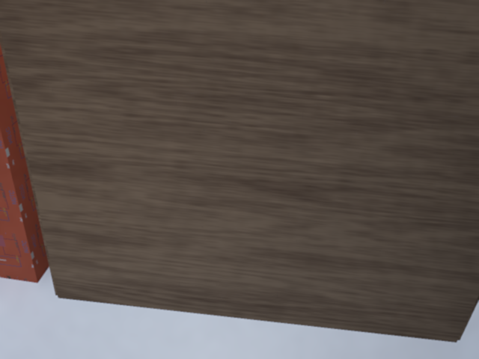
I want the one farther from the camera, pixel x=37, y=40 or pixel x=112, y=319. The more distant is pixel x=112, y=319.
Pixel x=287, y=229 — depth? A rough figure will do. 444 millimetres from the camera.
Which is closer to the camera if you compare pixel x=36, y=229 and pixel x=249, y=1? Pretty sure it's pixel x=249, y=1.
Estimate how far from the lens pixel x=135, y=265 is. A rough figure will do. It's 487 millimetres away.
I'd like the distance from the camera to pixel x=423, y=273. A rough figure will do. 457 millimetres.
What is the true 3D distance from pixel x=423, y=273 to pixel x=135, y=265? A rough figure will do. Around 289 millimetres, point to point.
